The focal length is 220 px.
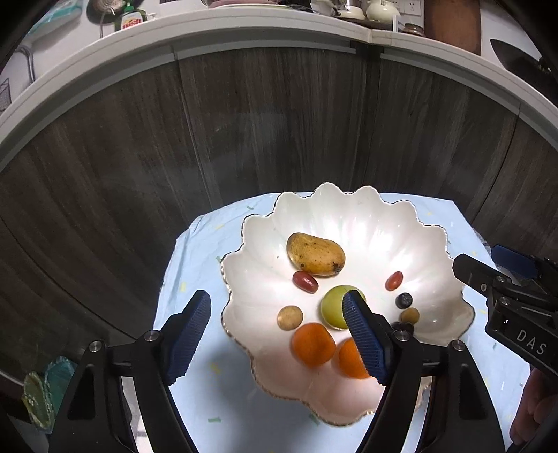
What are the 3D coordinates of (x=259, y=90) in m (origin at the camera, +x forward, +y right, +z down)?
(0.307, -0.029, -0.252)

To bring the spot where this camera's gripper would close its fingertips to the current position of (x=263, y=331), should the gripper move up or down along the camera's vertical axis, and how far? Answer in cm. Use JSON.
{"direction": "down", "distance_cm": 6.1}

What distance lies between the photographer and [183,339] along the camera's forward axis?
0.244 ft

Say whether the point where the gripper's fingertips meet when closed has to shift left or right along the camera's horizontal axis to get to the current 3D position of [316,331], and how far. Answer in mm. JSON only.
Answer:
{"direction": "right", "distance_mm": 36}

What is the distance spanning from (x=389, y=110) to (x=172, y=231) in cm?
56.4

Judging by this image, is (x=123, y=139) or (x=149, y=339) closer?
(x=149, y=339)

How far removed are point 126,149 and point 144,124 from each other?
0.05m

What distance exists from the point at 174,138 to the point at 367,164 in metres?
0.51

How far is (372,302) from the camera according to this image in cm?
23.4

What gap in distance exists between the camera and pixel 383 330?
7.5 cm

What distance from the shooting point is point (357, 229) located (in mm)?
287

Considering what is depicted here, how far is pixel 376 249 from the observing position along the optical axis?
28.0 centimetres

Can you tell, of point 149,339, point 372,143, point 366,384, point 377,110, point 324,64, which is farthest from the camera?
point 372,143

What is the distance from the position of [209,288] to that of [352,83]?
528 millimetres

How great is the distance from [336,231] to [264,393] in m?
0.22

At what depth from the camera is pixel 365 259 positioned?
0.905 feet

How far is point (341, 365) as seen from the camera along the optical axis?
6.53 inches

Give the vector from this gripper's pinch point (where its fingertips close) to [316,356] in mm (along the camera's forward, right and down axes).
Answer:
(37, 35, 72)

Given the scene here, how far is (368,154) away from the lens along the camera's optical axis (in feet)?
1.77

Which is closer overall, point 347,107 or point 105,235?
point 105,235

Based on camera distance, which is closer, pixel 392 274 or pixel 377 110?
pixel 392 274

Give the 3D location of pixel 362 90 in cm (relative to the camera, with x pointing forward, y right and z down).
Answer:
(42.3, 21.9, -37.6)

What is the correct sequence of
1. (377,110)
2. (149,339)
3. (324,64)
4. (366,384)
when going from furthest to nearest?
(377,110), (324,64), (366,384), (149,339)

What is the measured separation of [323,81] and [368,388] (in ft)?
1.69

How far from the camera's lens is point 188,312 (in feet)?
0.29

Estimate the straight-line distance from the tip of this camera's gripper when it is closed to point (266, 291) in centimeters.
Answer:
11.4

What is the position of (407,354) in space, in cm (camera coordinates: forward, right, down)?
(5.9, 4.8, 4.3)
